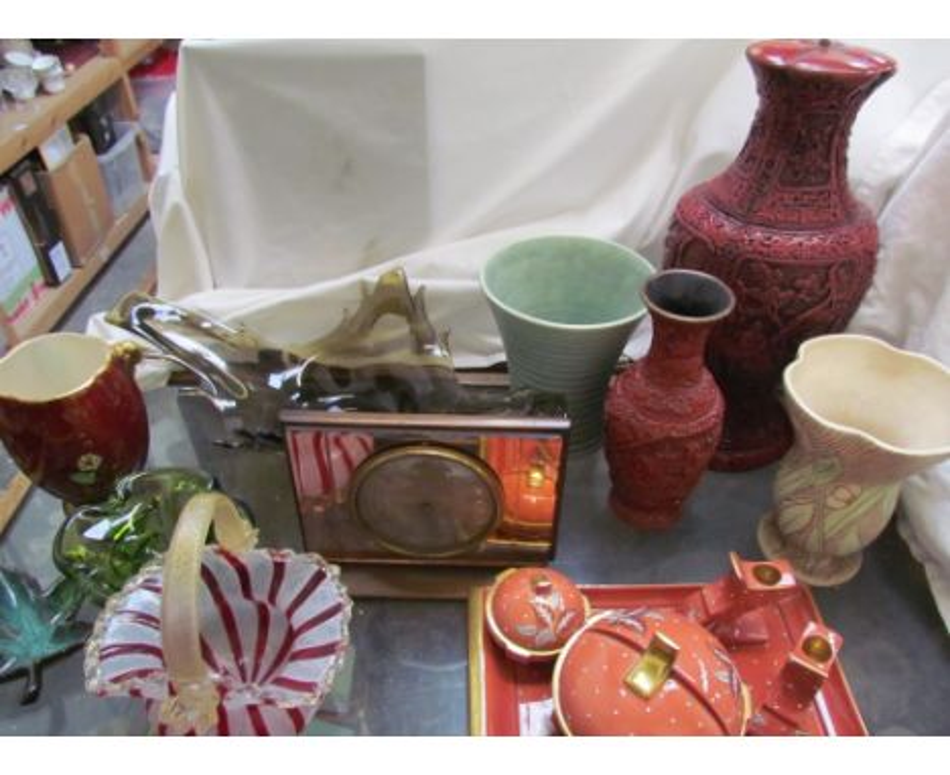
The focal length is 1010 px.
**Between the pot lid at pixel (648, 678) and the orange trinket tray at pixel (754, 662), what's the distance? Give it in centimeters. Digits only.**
15.9

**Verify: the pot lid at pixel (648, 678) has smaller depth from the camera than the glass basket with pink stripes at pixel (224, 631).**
Yes.

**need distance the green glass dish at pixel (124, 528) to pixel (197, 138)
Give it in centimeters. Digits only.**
40.5

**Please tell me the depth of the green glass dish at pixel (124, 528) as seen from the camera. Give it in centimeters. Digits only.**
73.6

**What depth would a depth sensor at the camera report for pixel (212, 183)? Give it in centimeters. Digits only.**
99.0

